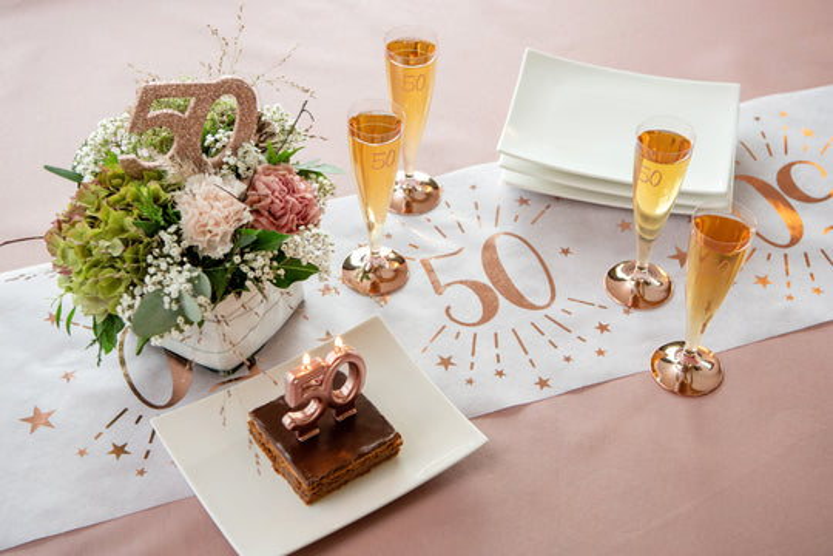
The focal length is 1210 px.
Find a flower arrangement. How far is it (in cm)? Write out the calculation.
Location: (187, 223)
Endpoints: (57, 269), (332, 167)
Span in the image = √((332 - 57)² + (269 - 167)²) = 293 px
Real span ≈ 21.4 cm
Depth = focal length · real span / span in the image = 1210 · 21.4 / 293 = 88.4 cm
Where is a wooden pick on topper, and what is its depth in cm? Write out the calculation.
Location: (190, 121)
Endpoints: (119, 156), (256, 101)
Span in the image = √((256 - 119)² + (156 - 101)²) = 148 px
Real span ≈ 11.0 cm
Depth = focal length · real span / span in the image = 1210 · 11.0 / 148 = 89.9 cm
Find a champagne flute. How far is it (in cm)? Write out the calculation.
Location: (705, 297)
Endpoints: (679, 393), (733, 204)
Span in the image = √((733 - 679)² + (393 - 204)²) = 197 px
Real span ≈ 14.6 cm
Depth = focal length · real span / span in the image = 1210 · 14.6 / 197 = 89.7 cm
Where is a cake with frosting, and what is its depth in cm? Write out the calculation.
Location: (323, 427)
Endpoints: (292, 487), (360, 357)
Span in the image = √((360 - 292)² + (487 - 357)²) = 147 px
Real span ≈ 10.5 cm
Depth = focal length · real span / span in the image = 1210 · 10.5 / 147 = 86.4 cm
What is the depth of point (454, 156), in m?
1.163
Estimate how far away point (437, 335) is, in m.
0.995
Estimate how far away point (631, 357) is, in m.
0.973
